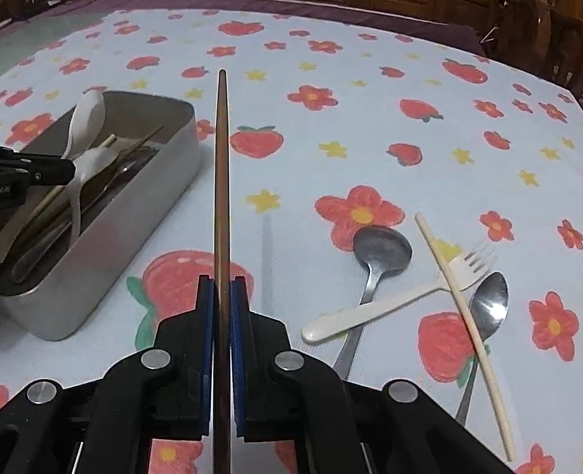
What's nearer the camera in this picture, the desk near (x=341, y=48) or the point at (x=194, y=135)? the point at (x=194, y=135)
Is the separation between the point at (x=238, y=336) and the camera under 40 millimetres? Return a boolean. false
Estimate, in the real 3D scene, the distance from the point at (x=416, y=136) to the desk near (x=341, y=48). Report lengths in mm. 233 millimetres
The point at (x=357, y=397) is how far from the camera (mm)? 80 millimetres
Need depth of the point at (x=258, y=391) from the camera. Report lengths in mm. 77 millimetres
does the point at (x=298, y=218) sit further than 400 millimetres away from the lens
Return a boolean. false
